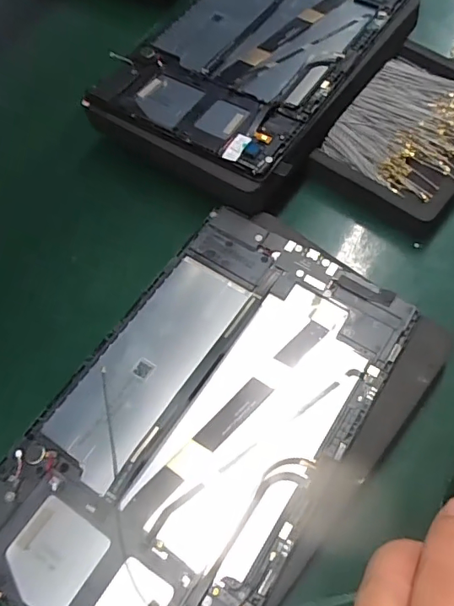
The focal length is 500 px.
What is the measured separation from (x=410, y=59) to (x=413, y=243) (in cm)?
16.9

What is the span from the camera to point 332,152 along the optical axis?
0.36m

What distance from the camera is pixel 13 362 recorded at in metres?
0.33

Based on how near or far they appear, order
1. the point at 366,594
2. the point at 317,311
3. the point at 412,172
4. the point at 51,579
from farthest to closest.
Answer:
1. the point at 412,172
2. the point at 317,311
3. the point at 51,579
4. the point at 366,594

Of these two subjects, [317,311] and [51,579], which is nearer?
[51,579]

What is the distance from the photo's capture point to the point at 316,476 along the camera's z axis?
25.5 centimetres

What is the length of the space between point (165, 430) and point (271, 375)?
0.06m

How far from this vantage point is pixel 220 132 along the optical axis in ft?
1.09

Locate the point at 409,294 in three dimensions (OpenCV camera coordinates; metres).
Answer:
(0.123, -0.006, 0.322)

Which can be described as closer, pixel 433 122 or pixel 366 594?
pixel 366 594

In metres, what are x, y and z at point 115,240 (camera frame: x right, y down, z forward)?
(-0.077, -0.044, 0.359)

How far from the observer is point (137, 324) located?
1.002ft

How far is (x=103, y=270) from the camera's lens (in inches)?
13.88

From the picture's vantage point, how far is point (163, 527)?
0.831 ft

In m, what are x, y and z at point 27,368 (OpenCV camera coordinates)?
(-0.122, 0.040, 0.325)

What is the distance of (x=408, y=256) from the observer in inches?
13.26

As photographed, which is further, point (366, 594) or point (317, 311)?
point (317, 311)

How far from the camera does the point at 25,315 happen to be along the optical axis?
341mm

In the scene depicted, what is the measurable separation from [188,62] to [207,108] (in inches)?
1.99

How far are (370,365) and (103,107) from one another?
0.835 ft

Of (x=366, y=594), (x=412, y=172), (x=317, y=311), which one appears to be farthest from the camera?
(x=412, y=172)

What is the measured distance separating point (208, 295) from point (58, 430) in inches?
4.36

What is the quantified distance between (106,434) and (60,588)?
7.2cm
